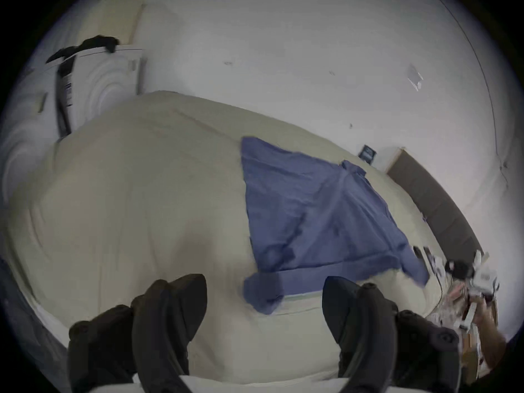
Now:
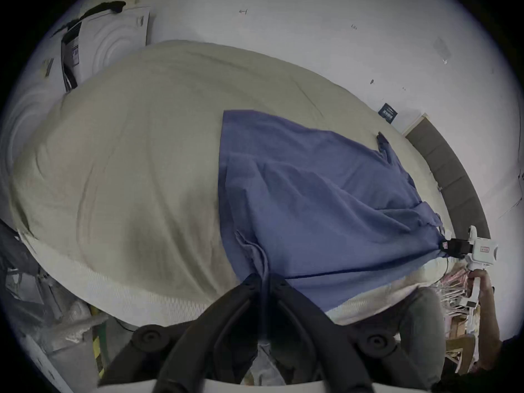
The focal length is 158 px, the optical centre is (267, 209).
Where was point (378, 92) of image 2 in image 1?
[357, 136]
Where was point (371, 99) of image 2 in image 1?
[351, 144]
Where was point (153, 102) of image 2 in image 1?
[149, 193]
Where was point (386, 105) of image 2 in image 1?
[365, 146]
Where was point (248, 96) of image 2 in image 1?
[240, 183]
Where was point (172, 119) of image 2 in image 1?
[171, 221]
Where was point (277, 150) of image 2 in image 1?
[273, 251]
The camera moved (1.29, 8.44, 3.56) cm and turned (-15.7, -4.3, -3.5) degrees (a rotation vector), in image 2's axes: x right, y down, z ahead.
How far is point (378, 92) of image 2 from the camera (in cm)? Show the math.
In image 1: (357, 136)
Lens distortion: too large to triangulate
Depth ≈ 77.7 cm
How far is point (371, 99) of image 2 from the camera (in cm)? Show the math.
In image 1: (351, 144)
Lens distortion: too large to triangulate
Depth ≈ 84.2 cm
